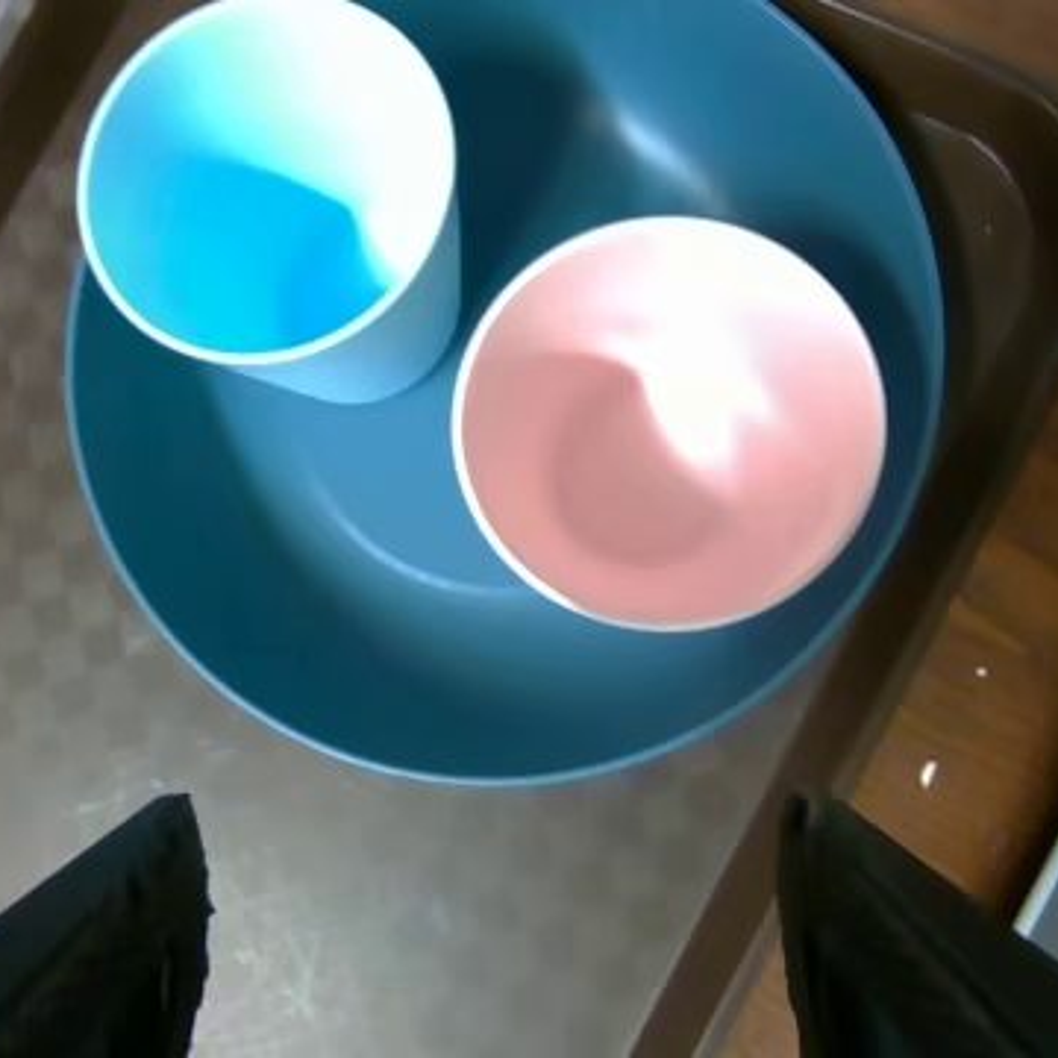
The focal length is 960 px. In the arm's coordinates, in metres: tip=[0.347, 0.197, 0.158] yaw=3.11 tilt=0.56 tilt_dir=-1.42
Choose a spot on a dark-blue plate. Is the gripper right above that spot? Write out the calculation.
Dark-blue plate: pixel (318, 577)
Spot straight below the gripper: (532, 747)
Error right in the image ~ -0.060 m
Error up in the image ~ 0.041 m
Image right, in the arm's axes = (cos(yaw), sin(yaw)) = (cos(3.11), sin(3.11)) = (-1.000, 0.032)
Image up, in the arm's axes = (-sin(yaw), cos(yaw)) = (-0.032, -1.000)
Move = error right * image right + error up * image up = -0.060 * (-1.000, 0.032) + 0.041 * (-0.032, -1.000) = (0.059, -0.043) m
Goal = tip + move = (0.347, 0.197) + (0.059, -0.043) = (0.406, 0.154) m
Distance to move = sqrt(0.059**2 + (-0.043)**2) = 0.073 m
Lined up (within 0.02 m)? 0.073 >= 0.02, so no
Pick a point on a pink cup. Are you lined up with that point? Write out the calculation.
Pink cup: pixel (671, 392)
Spot straight below the gripper: (532, 747)
Error right in the image ~ 0.030 m
Error up in the image ~ 0.074 m
Image right, in the arm's axes = (cos(yaw), sin(yaw)) = (cos(3.11), sin(3.11)) = (-1.000, 0.032)
Image up, in the arm's axes = (-sin(yaw), cos(yaw)) = (-0.032, -1.000)
Move = error right * image right + error up * image up = 0.030 * (-1.000, 0.032) + 0.074 * (-0.032, -1.000) = (-0.032, -0.073) m
Goal = tip + move = (0.347, 0.197) + (-0.032, -0.073) = (0.315, 0.124) m
Distance to move = sqrt((-0.032)**2 + (-0.073)**2) = 0.080 m
Lined up (within 0.02 m)? 0.080 >= 0.02, so no
